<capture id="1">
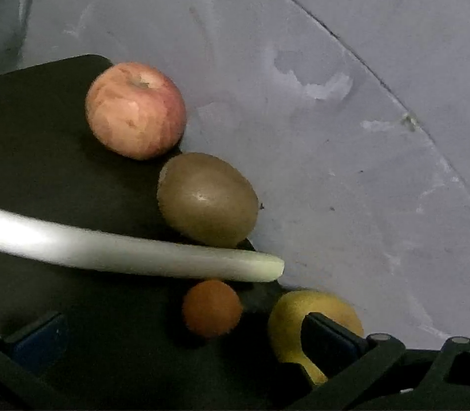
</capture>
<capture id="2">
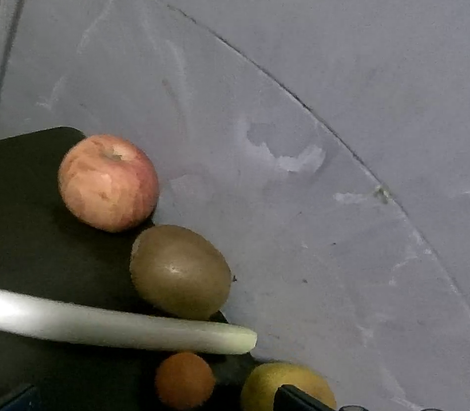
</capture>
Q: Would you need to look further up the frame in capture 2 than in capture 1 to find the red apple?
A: no
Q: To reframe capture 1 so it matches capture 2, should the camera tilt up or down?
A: up
